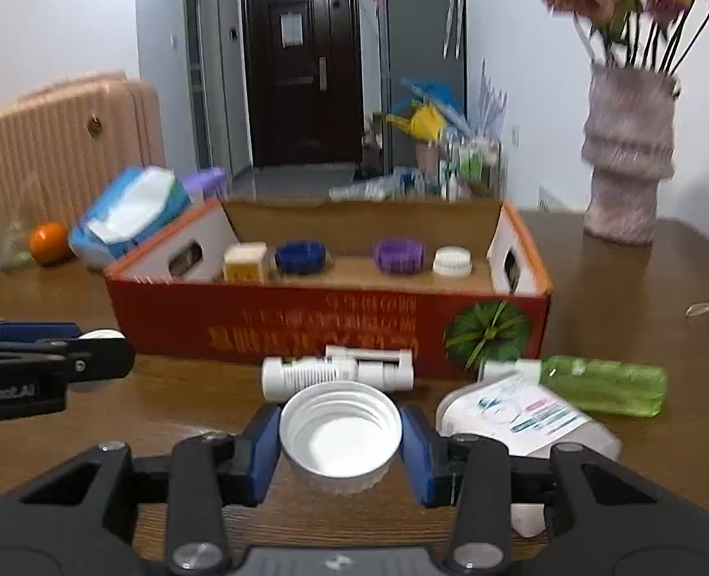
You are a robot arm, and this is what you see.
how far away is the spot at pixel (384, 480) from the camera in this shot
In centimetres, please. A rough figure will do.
around 24 centimetres
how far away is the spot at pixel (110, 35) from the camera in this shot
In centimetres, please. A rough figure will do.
around 232 centimetres
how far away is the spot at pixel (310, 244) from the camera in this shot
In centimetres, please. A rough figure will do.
around 51 centimetres
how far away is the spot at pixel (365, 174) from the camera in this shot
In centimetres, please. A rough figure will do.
around 420 centimetres
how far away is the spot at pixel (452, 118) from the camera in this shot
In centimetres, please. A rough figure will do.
around 233 centimetres
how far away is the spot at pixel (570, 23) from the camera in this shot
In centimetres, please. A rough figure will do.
around 114 centimetres
